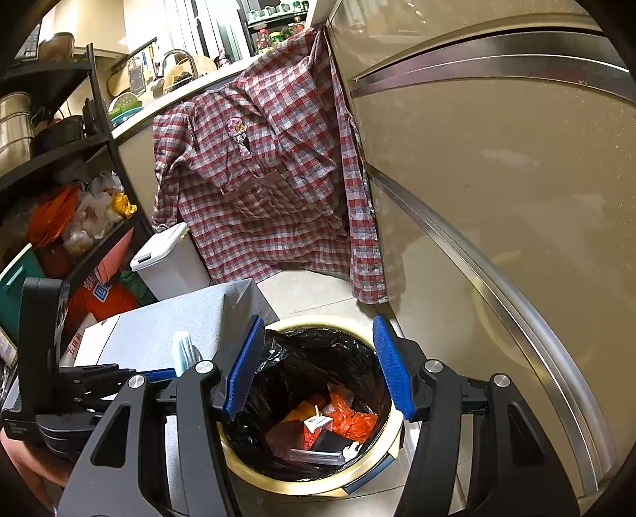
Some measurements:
### what depth is the surface at x=171, y=193 at
Report lengths in centimeters.
76.5

### what depth is the surface at x=391, y=370 at
Report lengths in centimeters.
8.6

### what depth is the surface at x=482, y=207 at
Report lengths in centimeters.
15.4

### what depth is the surface at x=365, y=141 at
Report lengths in centimeters.
42.0

